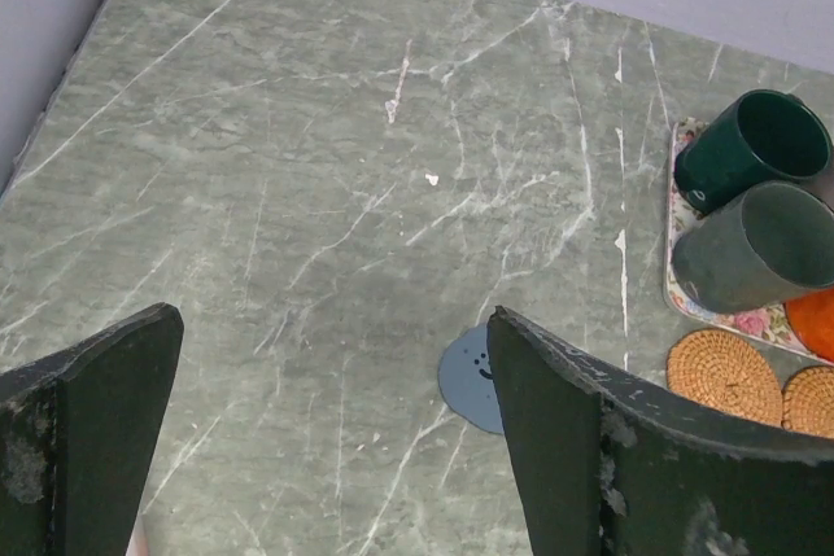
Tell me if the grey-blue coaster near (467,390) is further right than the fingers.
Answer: yes
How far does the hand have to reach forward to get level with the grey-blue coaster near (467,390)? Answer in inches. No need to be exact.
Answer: Estimated 4 in.
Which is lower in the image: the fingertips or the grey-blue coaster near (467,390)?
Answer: In the image, the grey-blue coaster near (467,390) appears lower than the fingertips.
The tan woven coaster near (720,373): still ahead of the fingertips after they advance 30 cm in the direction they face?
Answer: no
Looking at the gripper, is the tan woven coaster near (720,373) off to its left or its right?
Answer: Right, I think.
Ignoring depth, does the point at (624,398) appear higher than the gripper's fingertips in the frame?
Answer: No.
